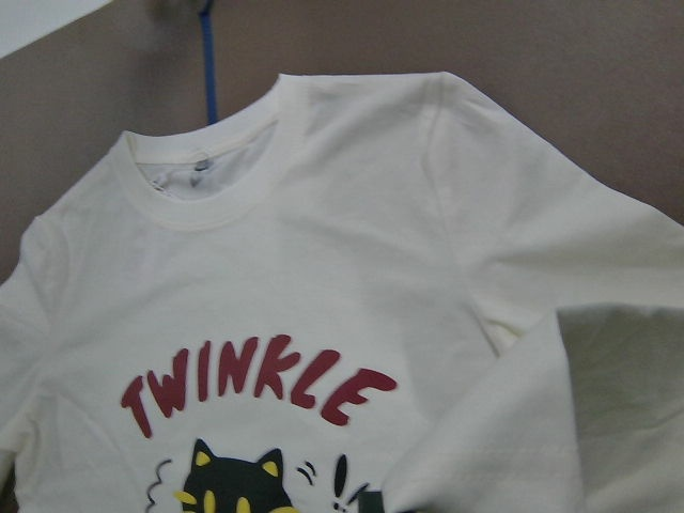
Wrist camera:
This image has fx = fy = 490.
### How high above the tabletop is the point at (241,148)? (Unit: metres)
0.000 m

